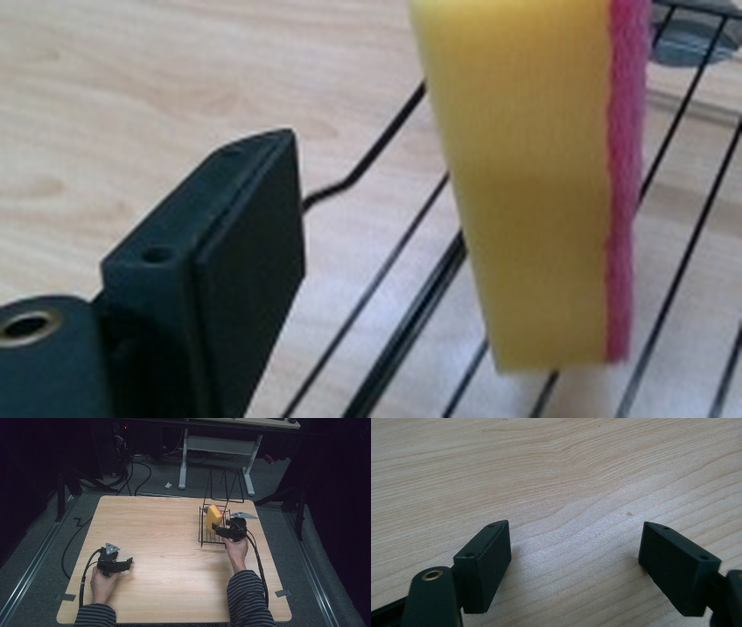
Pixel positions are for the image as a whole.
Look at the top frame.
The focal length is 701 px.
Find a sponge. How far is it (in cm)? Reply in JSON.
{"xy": [534, 72], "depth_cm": 9.0}
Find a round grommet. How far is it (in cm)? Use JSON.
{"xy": [691, 37], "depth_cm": 27.7}
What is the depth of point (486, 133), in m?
0.099
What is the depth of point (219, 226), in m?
0.078
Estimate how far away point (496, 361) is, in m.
0.155
